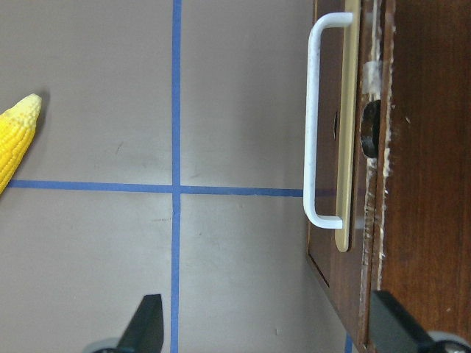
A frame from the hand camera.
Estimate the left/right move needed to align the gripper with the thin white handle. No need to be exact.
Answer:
59 mm to the right
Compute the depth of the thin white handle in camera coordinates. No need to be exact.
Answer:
approx. 257 mm
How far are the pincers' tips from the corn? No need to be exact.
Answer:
approx. 365 mm
